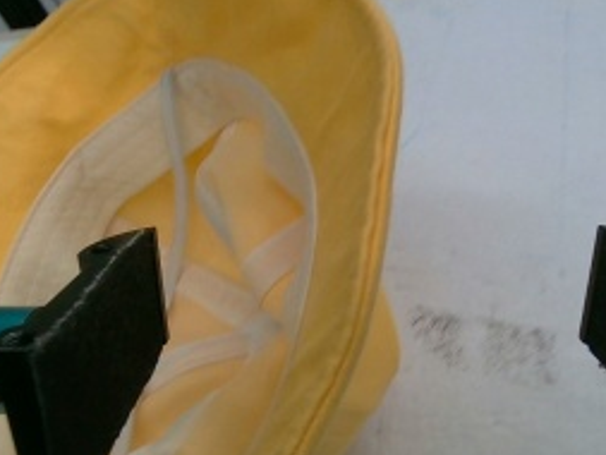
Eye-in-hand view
Query: Distance of the surface at [77, 25] relative to the surface at [228, 305]?
[a] 12.3 cm
[b] 5.6 cm
[c] 26.7 cm
[d] 2.6 cm
Result: a
Query: Depth to the surface at [77, 25], please.
[a] 36.6 cm
[b] 11.2 cm
[c] 6.2 cm
[d] 20.3 cm
Result: d
Query: Which is the closer of the two, the surface at [391, 444] or the surface at [46, 223]?
[a] the surface at [46, 223]
[b] the surface at [391, 444]
Result: b
Query: Where along the depth axis is the surface at [228, 305], counting from the camera?
[a] 33.6 cm
[b] 20.7 cm
[c] 12.8 cm
Result: b
